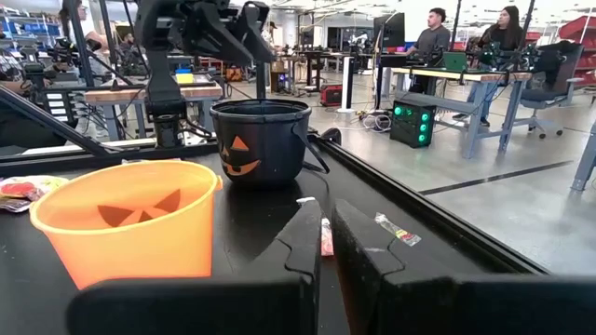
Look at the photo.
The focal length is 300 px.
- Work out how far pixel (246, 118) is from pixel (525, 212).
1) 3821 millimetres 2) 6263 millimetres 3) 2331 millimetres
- 3
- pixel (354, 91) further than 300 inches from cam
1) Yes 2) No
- 2
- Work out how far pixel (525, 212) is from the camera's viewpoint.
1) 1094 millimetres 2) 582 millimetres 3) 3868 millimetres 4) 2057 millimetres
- 4
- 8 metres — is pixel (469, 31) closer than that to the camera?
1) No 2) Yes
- 2
